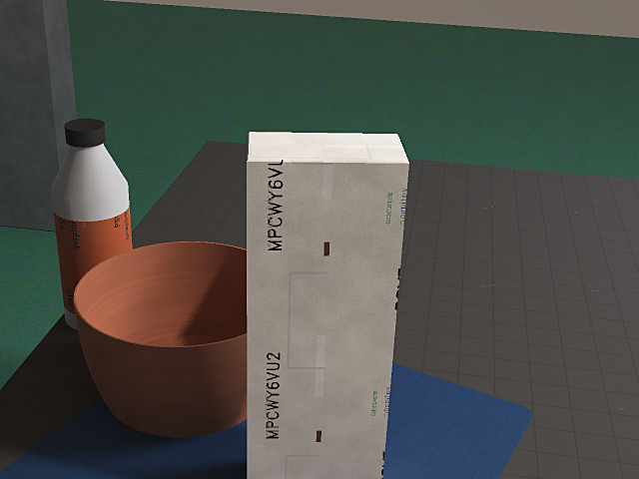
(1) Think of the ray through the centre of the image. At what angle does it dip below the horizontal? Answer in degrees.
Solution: 26
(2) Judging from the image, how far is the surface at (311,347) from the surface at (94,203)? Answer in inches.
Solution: 10
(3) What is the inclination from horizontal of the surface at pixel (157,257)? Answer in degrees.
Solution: 88
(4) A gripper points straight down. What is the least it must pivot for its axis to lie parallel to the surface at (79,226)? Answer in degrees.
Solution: 0
